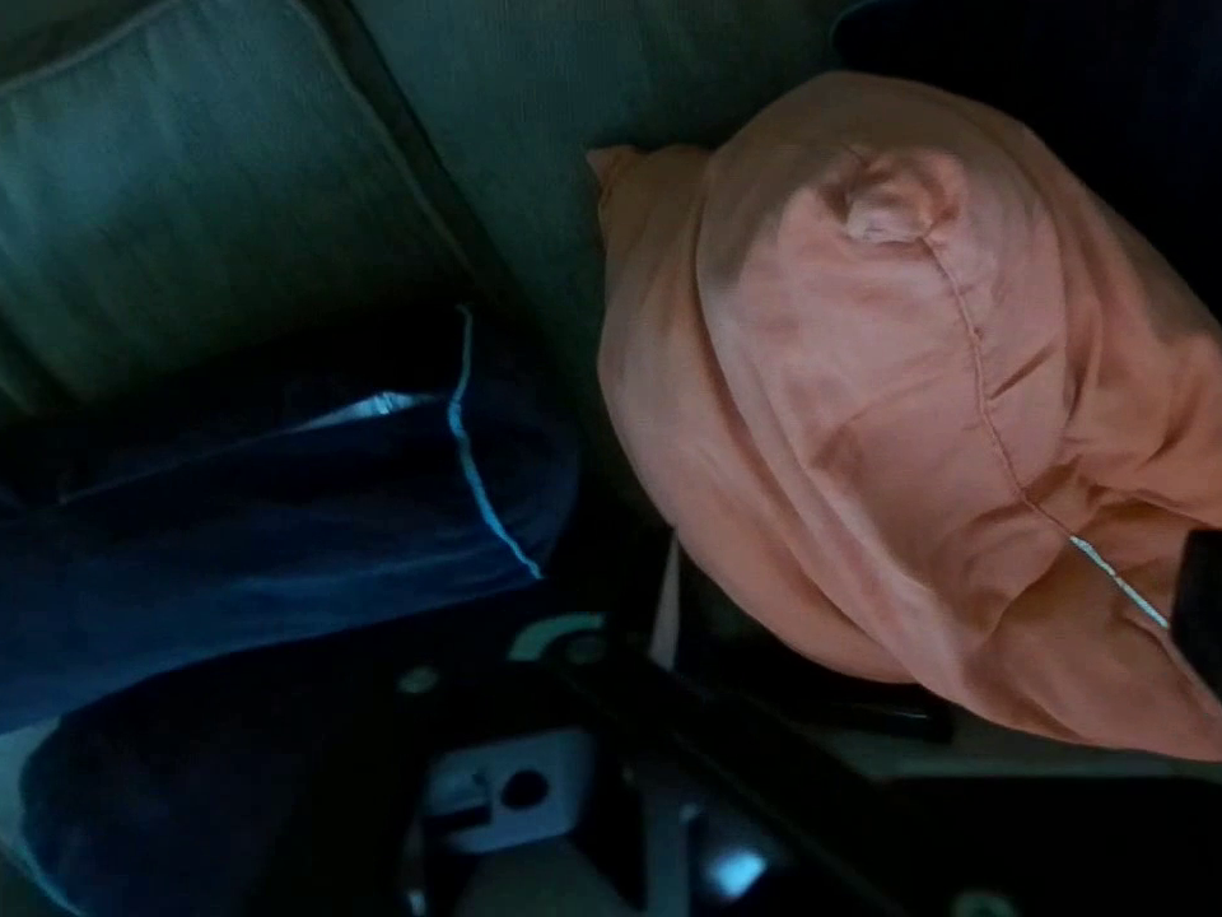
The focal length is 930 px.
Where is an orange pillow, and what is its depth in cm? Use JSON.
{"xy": [934, 412], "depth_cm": 36.8}
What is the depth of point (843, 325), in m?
0.311
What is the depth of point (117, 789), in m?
0.537
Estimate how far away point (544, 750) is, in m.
0.113
